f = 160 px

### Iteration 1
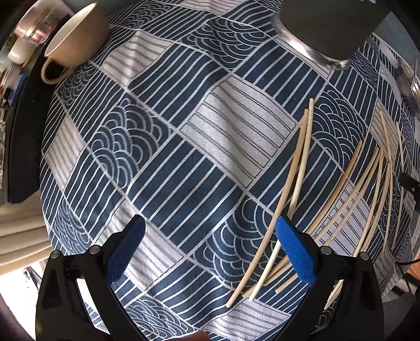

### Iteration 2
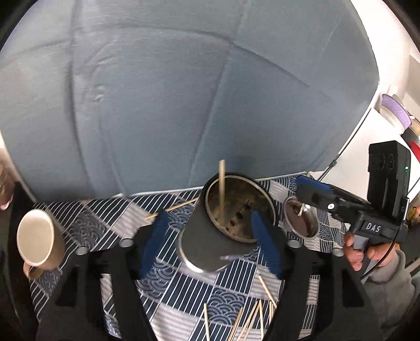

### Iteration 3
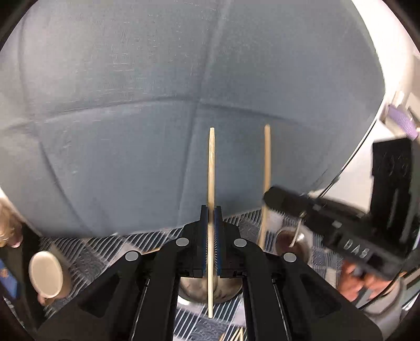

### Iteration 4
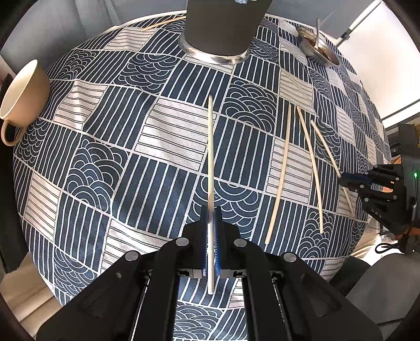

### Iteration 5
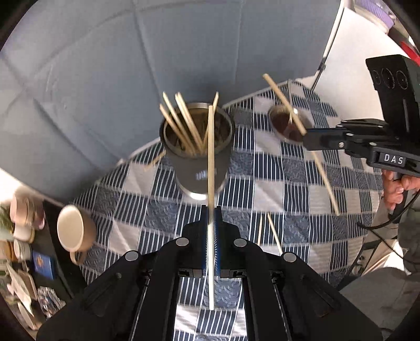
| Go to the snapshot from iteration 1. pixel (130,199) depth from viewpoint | 133 millimetres. |
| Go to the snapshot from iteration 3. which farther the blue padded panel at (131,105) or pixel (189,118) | Pixel (189,118). |
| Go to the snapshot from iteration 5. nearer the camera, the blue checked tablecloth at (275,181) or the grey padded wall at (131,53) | The grey padded wall. |
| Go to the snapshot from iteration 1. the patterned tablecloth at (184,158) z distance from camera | 131 millimetres. |
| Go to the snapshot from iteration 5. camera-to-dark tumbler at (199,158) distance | 198 millimetres. |
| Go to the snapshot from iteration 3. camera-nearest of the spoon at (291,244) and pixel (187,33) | Pixel (187,33). |
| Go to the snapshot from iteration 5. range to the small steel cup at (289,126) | 408 millimetres. |
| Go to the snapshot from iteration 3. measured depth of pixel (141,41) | 96 millimetres. |
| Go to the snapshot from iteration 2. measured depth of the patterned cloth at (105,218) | 263 millimetres. |
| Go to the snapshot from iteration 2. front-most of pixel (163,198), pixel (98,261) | Pixel (98,261). |
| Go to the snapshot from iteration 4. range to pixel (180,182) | 157 millimetres. |
